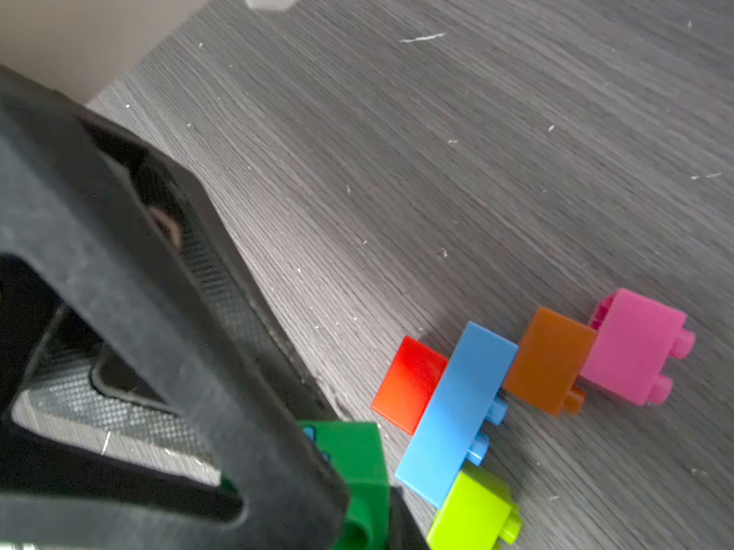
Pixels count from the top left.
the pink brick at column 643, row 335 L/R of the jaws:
Right
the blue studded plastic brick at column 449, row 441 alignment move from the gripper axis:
5 cm right; 3 cm down
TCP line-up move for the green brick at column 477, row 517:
5 cm right; 5 cm down
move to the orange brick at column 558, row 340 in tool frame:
8 cm right; 1 cm up; 5 cm forward
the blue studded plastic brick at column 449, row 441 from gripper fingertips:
7 cm
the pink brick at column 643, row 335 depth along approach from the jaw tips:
5 cm
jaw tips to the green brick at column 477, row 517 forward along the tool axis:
3 cm
